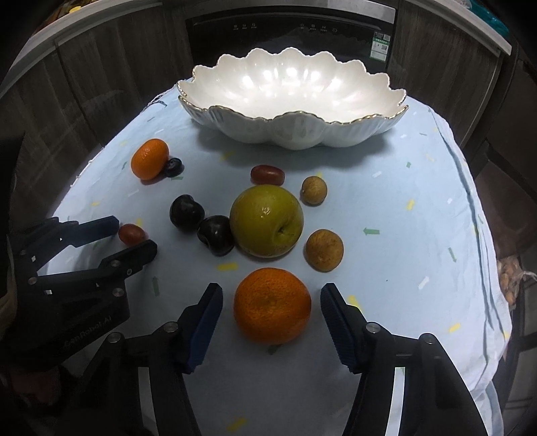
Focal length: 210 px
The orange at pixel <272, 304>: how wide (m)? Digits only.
0.04
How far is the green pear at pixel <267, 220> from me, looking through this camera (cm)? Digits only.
12
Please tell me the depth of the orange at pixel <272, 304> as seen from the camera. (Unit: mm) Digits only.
94
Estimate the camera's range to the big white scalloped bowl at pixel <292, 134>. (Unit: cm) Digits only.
15
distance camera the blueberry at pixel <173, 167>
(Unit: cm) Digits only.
19
